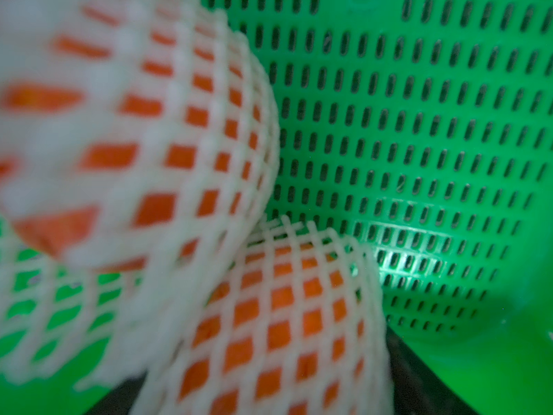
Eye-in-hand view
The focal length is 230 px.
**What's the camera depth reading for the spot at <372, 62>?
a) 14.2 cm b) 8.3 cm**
b) 8.3 cm

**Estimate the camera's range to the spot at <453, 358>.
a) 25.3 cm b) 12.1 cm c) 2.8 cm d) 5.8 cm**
b) 12.1 cm

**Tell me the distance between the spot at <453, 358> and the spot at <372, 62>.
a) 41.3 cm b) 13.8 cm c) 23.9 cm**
b) 13.8 cm

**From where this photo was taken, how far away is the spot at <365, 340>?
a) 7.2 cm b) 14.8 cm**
a) 7.2 cm

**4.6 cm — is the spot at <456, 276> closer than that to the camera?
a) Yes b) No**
b) No

